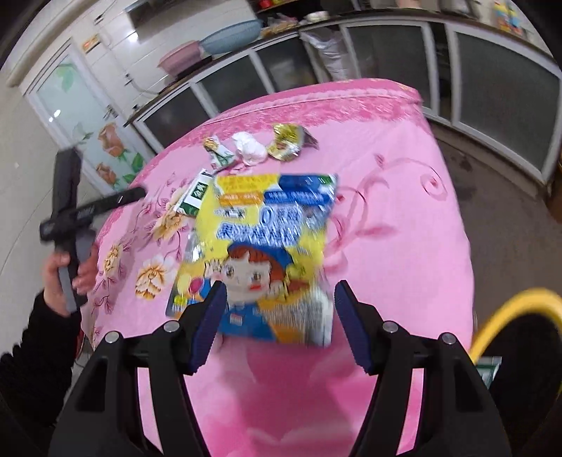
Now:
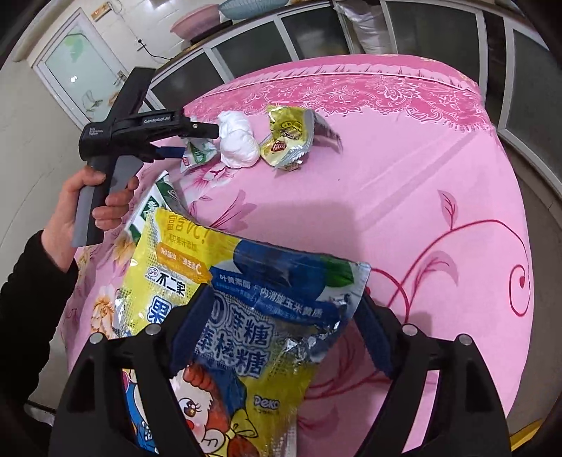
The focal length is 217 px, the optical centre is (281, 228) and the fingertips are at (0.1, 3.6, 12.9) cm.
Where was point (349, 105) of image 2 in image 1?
[319, 121]
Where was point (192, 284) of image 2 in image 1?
[250, 208]
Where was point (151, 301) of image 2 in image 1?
[219, 226]
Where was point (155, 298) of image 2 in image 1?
[222, 223]
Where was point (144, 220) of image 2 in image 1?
[194, 198]
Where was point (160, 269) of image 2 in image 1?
[224, 209]
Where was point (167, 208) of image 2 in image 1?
[223, 177]
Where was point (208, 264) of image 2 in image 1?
[263, 191]
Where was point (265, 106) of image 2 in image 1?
[264, 127]
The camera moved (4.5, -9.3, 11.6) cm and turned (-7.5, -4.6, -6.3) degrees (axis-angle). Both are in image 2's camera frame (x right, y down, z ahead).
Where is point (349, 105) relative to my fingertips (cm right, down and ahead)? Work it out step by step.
Match in image 1: (319, 121)
Lens distortion: significant, but it mostly cancels in the depth
With the camera's turn undone = (319, 121) rotated by (7.5, 4.6, 6.3) degrees = (355, 87)
Disparity in y = 87 - 105 = -18 px
Pixels from centre = 87 - 228 = -141 px
Depth = (focal length * move down - pixels from centre * move ahead) / disparity = (217 * (-9.3) - (-141) * 11.6) / (-18) = (-2018.1 - (-1635.6)) / (-18) = -382.5 / (-18) = 21.2 cm
Right of the camera ~ 7.8 cm
Down from the camera ~ -14.2 cm
From the fingertips = (right, down, depth) - fingertips = (7.8, -14.2, 21.2) - (0.1, 3.6, 12.9) = (7.7, -17.8, 8.3) cm
Between the fingers? no
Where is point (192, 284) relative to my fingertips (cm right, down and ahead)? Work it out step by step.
Match in image 1: (250, 208)
Lens distortion: small
With the camera's turn undone = (250, 208) rotated by (7.5, 4.6, 6.3) degrees = (271, 177)
Disparity in y = 177 - 284 = -107 px
Pixels from centre = 177 - 228 = -51 px
Depth = (focal length * move down - pixels from centre * move ahead) / disparity = (217 * (-9.3) - (-51) * 11.6) / (-107) = (-2018.1 - (-591.6)) / (-107) = -1426.5 / (-107) = 13.3 cm
Right of the camera ~ -6.0 cm
Down from the camera ~ 3.8 cm
From the fingertips = (right, down, depth) - fingertips = (-6.0, 3.8, 13.3) - (0.1, 3.6, 12.9) = (-6.1, 0.2, 0.4) cm
Between the fingers? no
